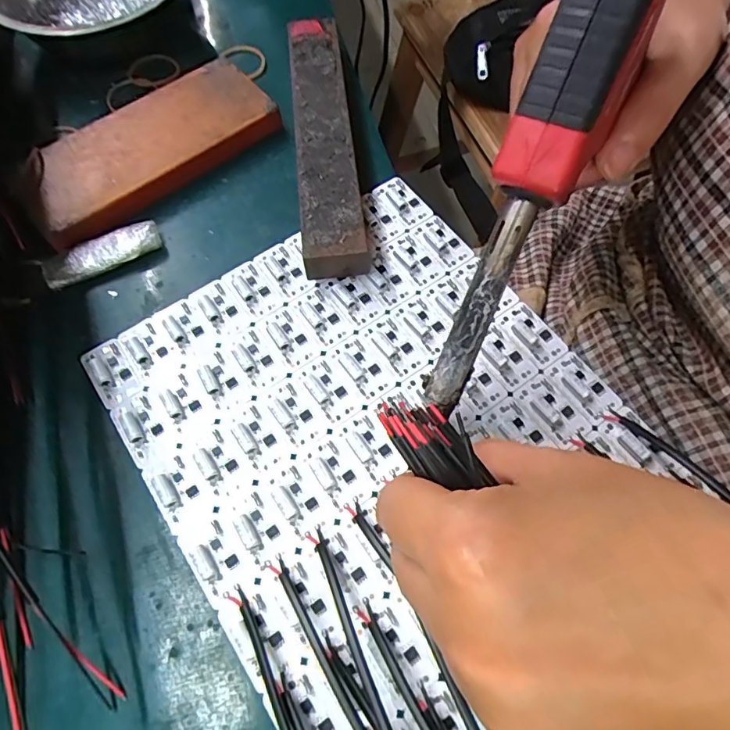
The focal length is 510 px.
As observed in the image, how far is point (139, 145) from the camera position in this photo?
0.29 metres

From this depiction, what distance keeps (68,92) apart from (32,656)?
315 millimetres

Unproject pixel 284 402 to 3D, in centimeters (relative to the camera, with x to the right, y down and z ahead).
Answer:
(-3.8, 1.7, 23.8)

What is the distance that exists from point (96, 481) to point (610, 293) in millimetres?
293

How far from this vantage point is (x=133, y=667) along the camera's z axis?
0.647ft

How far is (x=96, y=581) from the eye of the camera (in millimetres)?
213

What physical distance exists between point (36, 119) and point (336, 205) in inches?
8.43

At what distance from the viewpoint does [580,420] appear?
0.23 meters

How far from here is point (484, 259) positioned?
195 millimetres

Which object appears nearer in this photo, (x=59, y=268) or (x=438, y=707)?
(x=438, y=707)

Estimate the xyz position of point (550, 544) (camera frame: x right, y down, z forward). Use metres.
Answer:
(0.047, 0.046, 0.128)

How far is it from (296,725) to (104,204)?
261 millimetres

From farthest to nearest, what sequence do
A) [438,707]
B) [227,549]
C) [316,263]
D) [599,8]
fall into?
[316,263] → [227,549] → [438,707] → [599,8]

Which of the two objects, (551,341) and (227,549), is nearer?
(227,549)

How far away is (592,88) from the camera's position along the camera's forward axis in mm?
164

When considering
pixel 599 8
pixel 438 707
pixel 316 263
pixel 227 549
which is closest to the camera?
pixel 599 8

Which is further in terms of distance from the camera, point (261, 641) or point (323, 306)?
point (323, 306)

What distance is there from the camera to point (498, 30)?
1.936 feet

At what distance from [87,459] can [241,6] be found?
1.084ft

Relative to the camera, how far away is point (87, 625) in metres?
0.20

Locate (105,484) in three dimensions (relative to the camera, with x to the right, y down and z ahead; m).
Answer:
(-0.117, 0.054, 0.228)

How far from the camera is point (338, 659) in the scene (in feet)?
0.64

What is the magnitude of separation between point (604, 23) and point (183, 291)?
0.699 feet
